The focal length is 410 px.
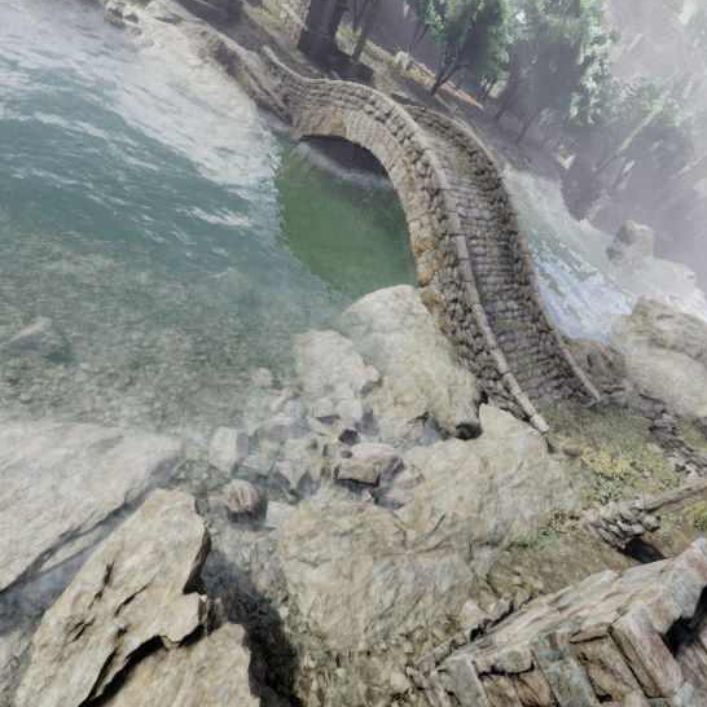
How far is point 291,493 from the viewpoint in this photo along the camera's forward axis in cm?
775

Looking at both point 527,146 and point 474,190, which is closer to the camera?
point 474,190

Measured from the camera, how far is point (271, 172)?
17.1 metres

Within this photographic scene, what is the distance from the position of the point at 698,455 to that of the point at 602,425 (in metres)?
2.81

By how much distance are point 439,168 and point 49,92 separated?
1301cm

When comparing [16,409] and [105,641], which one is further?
[16,409]

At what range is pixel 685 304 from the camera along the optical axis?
145ft

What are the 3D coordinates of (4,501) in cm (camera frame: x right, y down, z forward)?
(-463, 198, 575)

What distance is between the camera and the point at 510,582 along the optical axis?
7513mm

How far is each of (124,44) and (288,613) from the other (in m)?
20.4

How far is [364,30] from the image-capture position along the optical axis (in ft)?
73.2

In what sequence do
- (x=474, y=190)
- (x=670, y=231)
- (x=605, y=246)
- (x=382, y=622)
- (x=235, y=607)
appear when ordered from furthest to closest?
(x=670, y=231) > (x=605, y=246) > (x=474, y=190) > (x=382, y=622) > (x=235, y=607)

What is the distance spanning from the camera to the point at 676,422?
47.4 feet

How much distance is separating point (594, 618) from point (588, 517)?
594cm

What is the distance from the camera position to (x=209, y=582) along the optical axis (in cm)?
613

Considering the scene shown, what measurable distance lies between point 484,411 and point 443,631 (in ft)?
19.0

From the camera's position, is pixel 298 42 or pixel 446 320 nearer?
pixel 446 320

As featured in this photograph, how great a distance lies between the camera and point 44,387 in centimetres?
770

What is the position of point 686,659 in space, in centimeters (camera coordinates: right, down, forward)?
(309, 283, 367)

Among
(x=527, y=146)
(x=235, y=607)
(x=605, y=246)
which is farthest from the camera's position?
(x=527, y=146)

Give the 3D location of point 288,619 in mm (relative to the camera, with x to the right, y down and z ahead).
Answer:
(-928, 3845, 6019)

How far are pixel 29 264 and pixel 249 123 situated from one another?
414 inches

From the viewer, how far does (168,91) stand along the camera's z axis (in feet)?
53.8
